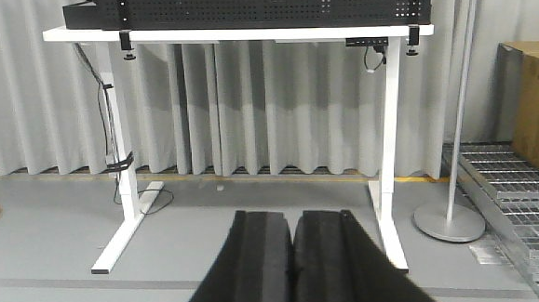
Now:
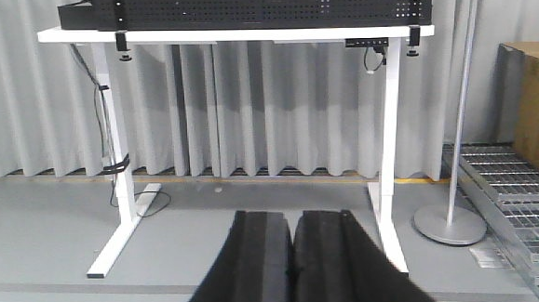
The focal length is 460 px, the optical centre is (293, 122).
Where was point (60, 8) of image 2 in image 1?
[64, 8]
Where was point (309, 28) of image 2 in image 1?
[310, 27]
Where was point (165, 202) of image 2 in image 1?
[167, 199]
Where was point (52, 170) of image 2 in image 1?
[56, 168]
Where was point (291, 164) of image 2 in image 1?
[292, 162]
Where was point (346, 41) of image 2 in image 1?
[347, 40]
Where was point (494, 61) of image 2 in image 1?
[494, 61]
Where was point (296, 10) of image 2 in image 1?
[297, 10]
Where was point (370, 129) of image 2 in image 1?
[371, 128]
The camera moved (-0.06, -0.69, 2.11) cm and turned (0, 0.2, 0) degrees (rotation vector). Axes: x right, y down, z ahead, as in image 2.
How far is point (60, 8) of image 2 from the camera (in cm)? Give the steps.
In image 1: (64, 8)
Lens distortion: small
Corrected for the turn = (64, 8) rotated by (0, -0.2, 0) degrees = (62, 8)
Disparity in x = 62 - 60 = 2 px, too small to triangulate
Estimated depth: about 138.8 cm
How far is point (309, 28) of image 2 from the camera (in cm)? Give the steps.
In image 1: (310, 27)
Lens distortion: small
Corrected for the turn = (310, 27) rotated by (0, -0.2, 0) degrees = (308, 27)
Disparity in x = 308 - 309 = -1 px, too small to triangulate
Estimated depth: about 137.4 cm
